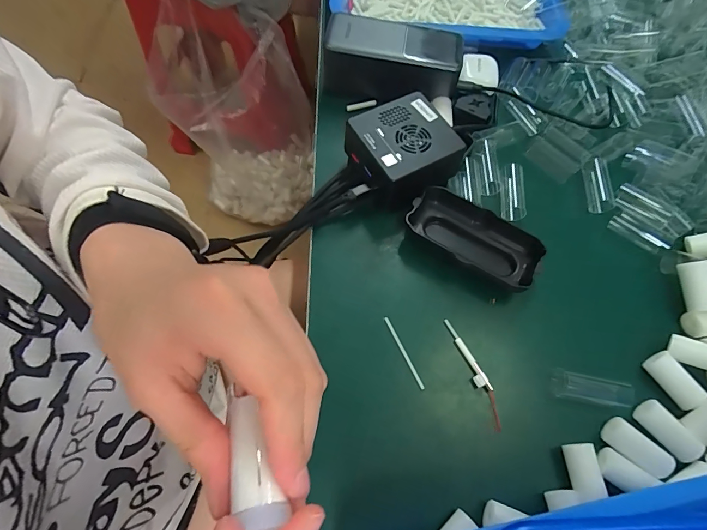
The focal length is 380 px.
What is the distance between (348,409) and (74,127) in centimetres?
25.9

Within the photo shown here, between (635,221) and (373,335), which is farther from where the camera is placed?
(635,221)

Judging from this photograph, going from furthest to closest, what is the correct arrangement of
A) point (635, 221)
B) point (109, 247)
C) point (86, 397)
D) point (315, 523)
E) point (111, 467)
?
point (635, 221) → point (111, 467) → point (86, 397) → point (109, 247) → point (315, 523)

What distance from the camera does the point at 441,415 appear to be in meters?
0.267

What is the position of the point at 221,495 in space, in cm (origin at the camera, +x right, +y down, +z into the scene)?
(-4.6, 8.2, 13.4)

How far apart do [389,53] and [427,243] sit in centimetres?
18.6

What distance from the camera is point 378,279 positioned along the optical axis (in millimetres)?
315

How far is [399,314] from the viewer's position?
0.300 m

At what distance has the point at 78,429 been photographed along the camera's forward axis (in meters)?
0.252

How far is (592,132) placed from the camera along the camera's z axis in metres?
0.370

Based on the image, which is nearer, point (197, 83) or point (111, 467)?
point (111, 467)

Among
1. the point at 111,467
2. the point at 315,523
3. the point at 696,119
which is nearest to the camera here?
the point at 315,523

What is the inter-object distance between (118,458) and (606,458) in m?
0.358

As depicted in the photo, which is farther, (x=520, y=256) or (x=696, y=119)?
(x=696, y=119)

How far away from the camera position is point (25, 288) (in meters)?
0.198

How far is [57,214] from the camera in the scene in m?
0.215

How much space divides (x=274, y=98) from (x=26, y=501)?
3.257ft

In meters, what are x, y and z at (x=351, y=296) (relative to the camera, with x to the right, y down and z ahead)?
(0.000, 0.027, 0.308)

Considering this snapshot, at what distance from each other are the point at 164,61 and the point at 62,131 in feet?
2.683

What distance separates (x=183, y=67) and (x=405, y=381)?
96.7cm

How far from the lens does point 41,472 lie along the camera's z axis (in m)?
0.222

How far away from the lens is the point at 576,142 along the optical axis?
14.41 inches

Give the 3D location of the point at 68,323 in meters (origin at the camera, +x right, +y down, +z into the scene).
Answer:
(-0.162, 0.034, 0.227)
